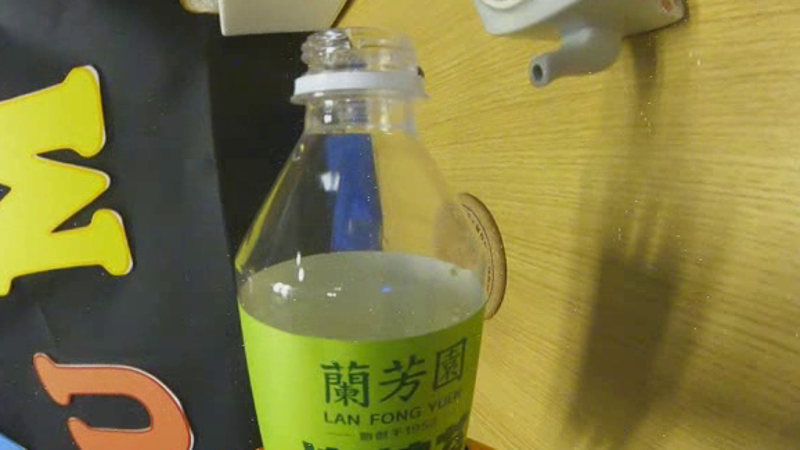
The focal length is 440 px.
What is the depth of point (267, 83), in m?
0.533
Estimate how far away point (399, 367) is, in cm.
7.9
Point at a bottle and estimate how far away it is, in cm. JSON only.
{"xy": [361, 295], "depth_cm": 8.0}
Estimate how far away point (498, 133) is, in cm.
27.6
